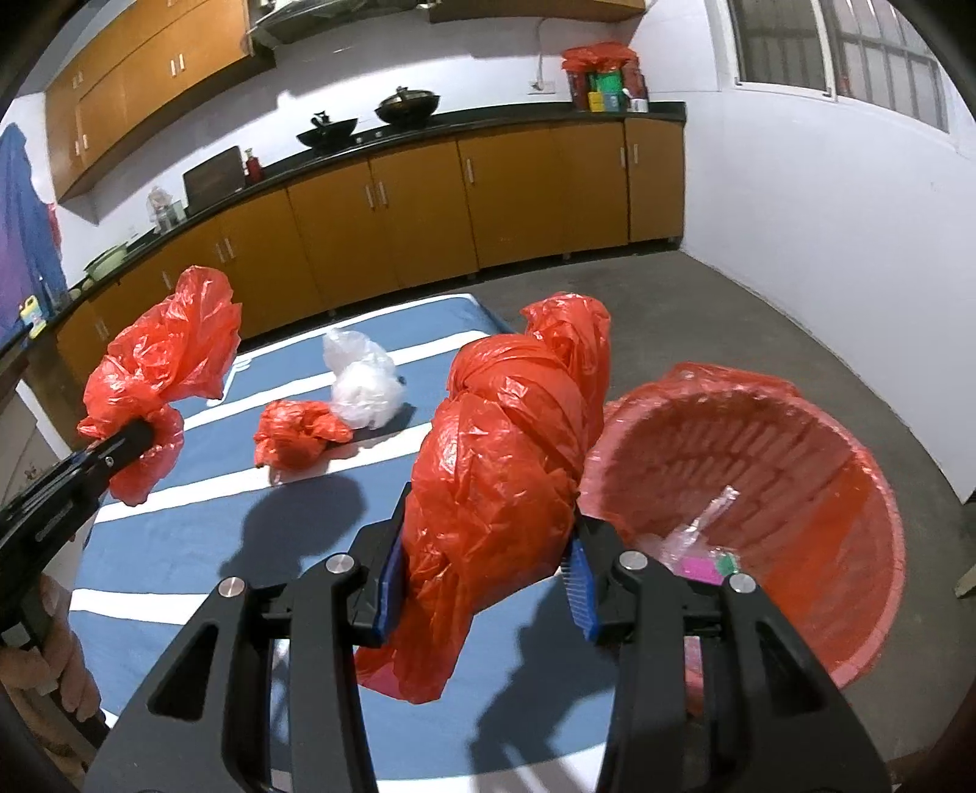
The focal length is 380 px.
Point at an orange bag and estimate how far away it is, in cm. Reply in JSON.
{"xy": [496, 474], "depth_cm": 7.8}
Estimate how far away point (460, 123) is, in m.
1.282
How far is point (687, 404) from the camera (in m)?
0.292
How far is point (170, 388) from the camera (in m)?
0.149
